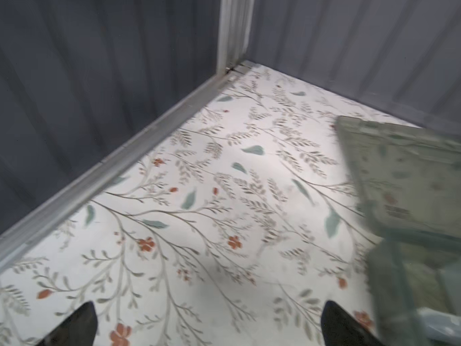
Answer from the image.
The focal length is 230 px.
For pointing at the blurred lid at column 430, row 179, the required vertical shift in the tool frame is down.
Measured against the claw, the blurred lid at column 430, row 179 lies right.
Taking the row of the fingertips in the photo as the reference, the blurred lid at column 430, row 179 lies above it.
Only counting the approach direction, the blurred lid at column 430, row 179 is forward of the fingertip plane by 20.5 cm.
